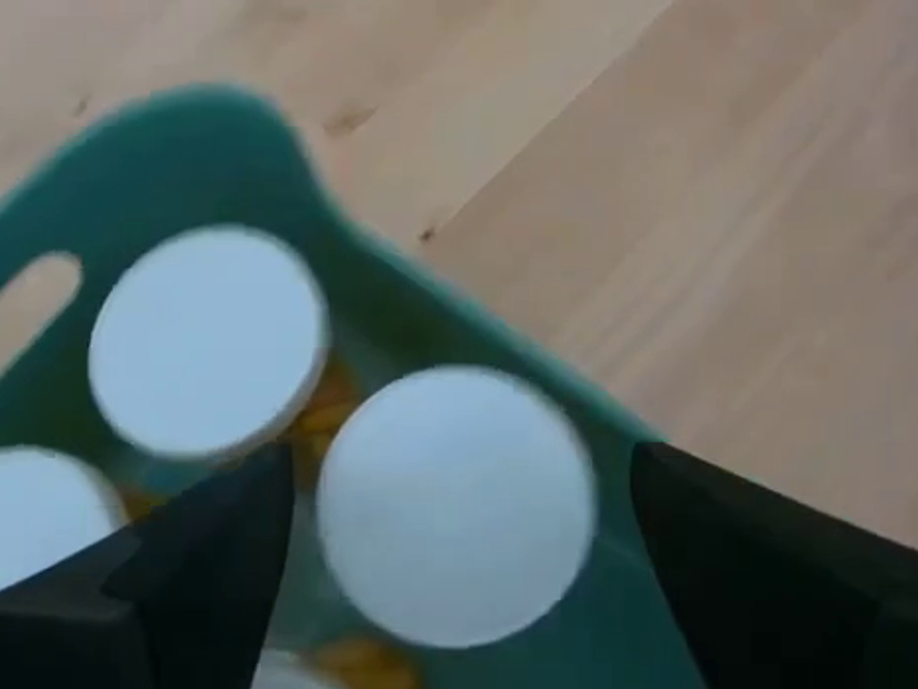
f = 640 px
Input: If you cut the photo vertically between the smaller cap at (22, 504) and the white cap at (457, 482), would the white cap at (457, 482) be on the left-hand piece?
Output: no
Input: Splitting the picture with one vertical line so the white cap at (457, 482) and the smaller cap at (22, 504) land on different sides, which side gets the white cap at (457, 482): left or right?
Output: right
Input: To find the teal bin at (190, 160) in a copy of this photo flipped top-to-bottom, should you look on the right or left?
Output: left
